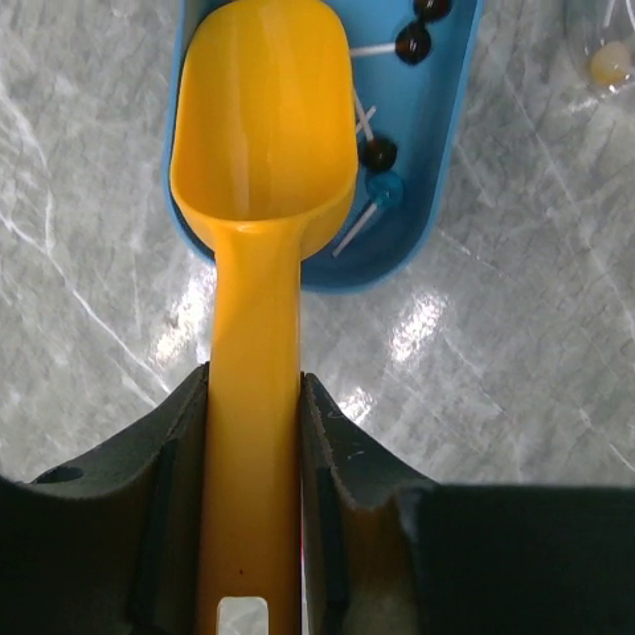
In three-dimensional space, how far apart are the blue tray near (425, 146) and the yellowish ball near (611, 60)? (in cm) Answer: 8.1
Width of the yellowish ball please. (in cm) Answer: 1.6
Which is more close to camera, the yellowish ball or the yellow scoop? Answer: yellow scoop
